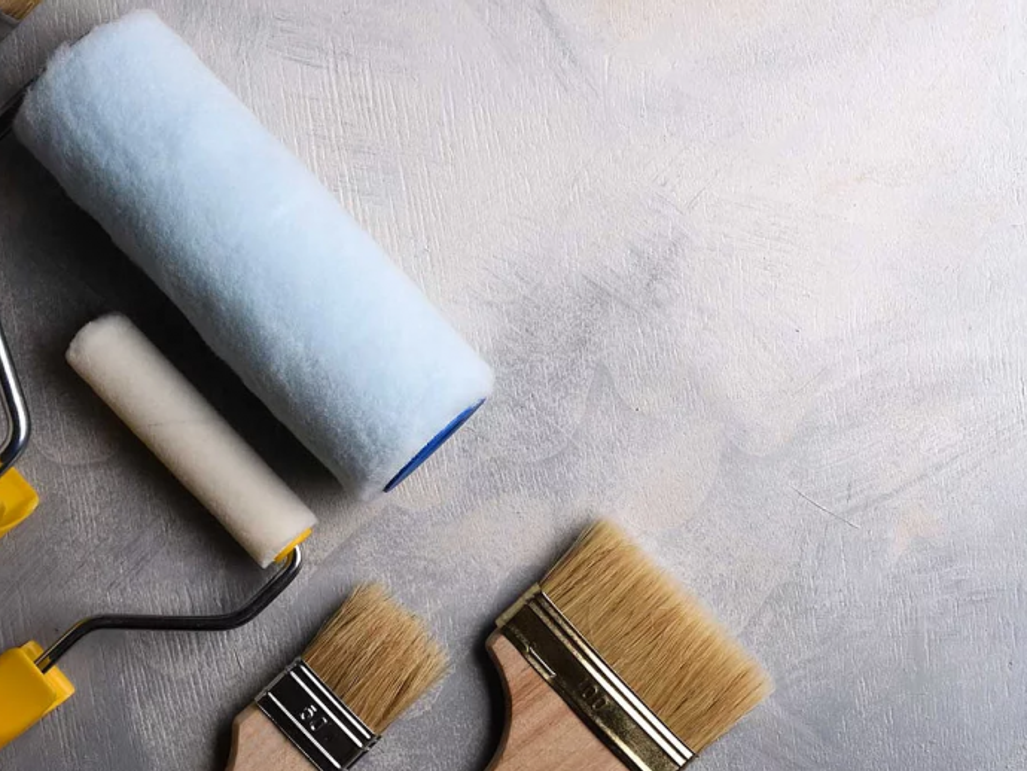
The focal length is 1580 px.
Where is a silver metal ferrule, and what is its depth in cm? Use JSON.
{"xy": [316, 721], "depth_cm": 68.2}
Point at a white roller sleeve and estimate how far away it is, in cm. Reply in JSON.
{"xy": [189, 438], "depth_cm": 66.1}
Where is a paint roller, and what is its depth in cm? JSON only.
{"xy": [252, 250], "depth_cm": 62.5}
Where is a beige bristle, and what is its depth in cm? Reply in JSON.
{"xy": [655, 634], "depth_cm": 69.0}
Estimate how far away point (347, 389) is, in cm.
63.1
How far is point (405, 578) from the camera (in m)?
0.71
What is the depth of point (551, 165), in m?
0.71
